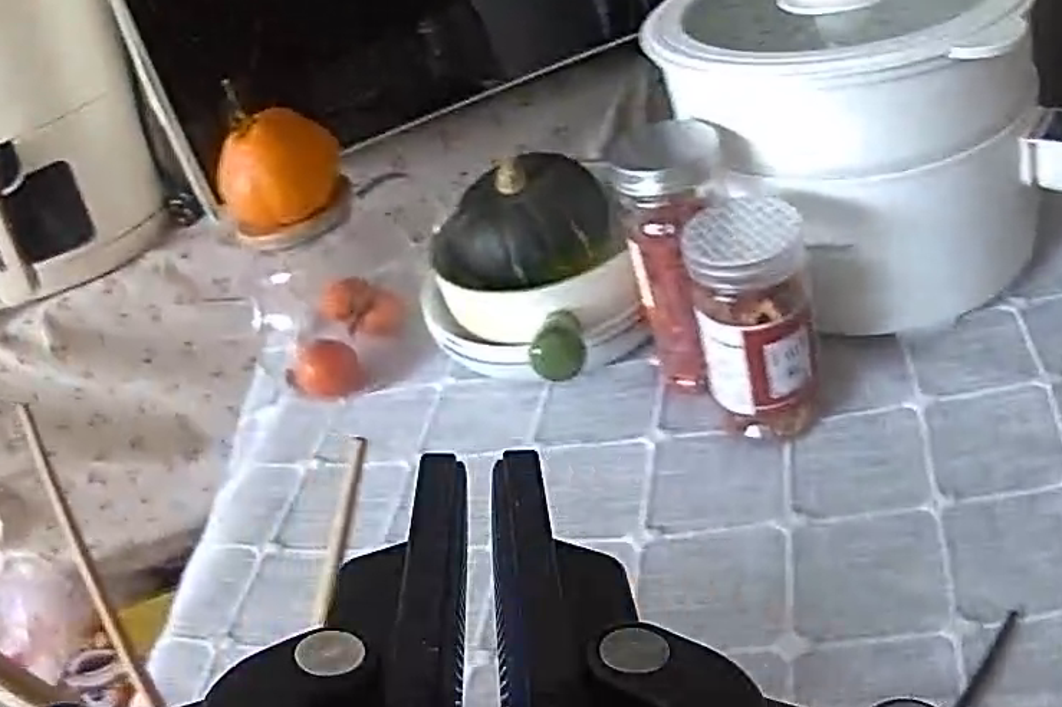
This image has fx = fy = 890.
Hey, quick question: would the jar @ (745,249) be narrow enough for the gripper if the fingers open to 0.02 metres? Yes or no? no
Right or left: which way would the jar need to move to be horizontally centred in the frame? left
